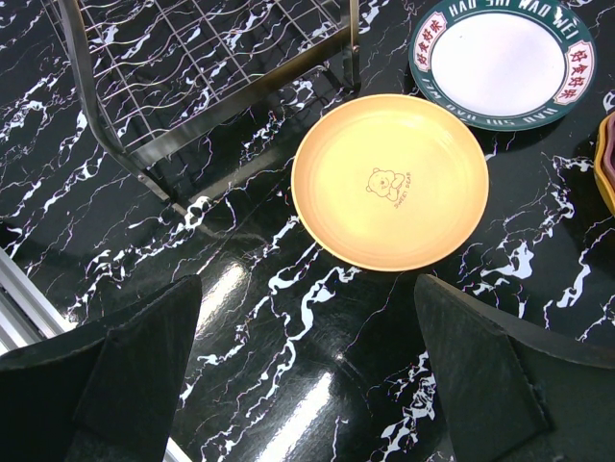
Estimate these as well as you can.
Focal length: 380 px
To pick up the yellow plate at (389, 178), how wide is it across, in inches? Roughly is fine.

It measures about 8 inches.

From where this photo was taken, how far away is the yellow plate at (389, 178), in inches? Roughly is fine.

The yellow plate at (389, 178) sits about 16 inches away.

